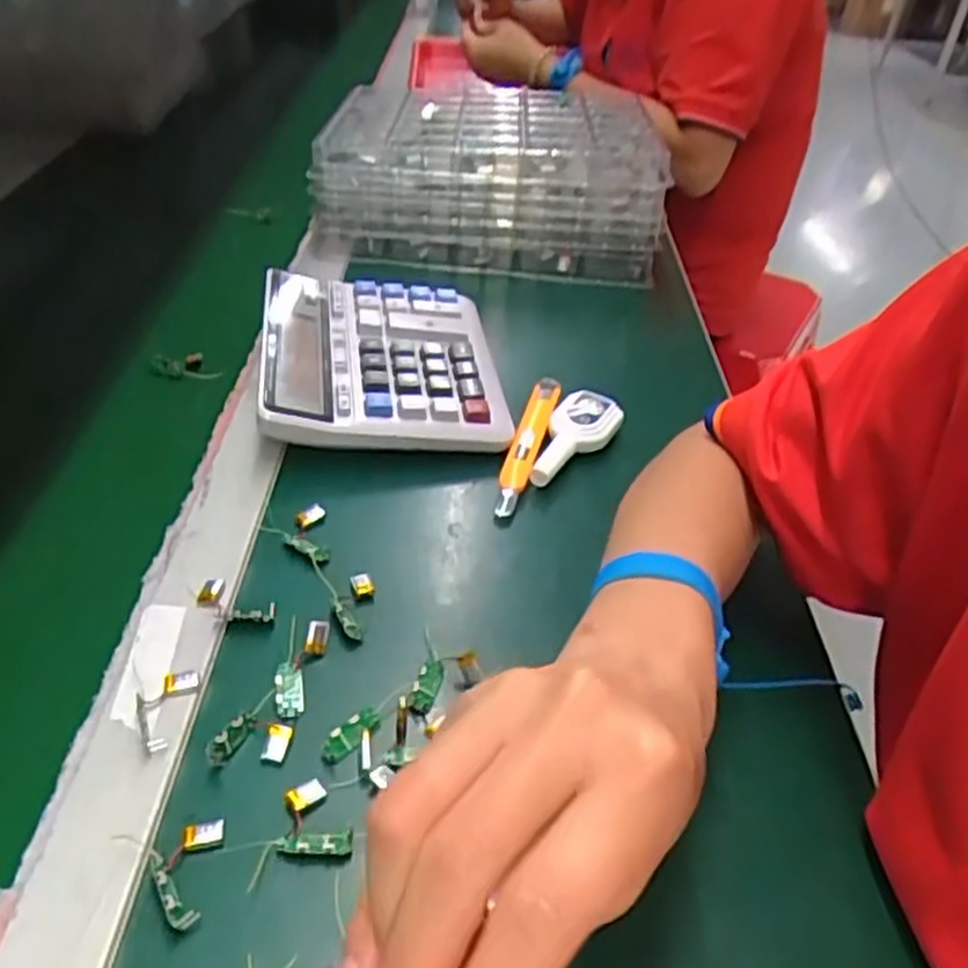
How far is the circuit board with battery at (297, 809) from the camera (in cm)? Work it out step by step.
Edges: (314, 779), (314, 858)
True size ≈ 3.2 cm
Size in pixels = 858 - 779 = 79 px
Focal length ≈ 830 px
Depth = focal length * true size / size in pixels = 830 * 3.2 / 79 = 33.6 cm
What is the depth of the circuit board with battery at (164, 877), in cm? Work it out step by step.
Edges: (183, 834), (183, 934)
True size ≈ 3.7 cm
Size in pixels = 934 - 834 = 100 px
Depth = focal length * true size / size in pixels = 830 * 3.7 / 100 = 30.7 cm
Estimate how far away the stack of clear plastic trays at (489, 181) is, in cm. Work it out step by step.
Edges: (311, 147), (671, 183)
True size ≈ 34.4 cm
Size in pixels = sqrt((671 - 311)^2 + (183 - 147)^2) = 362 px
Depth = focal length * true size / size in pixels = 830 * 34.4 / 362 = 78.9 cm
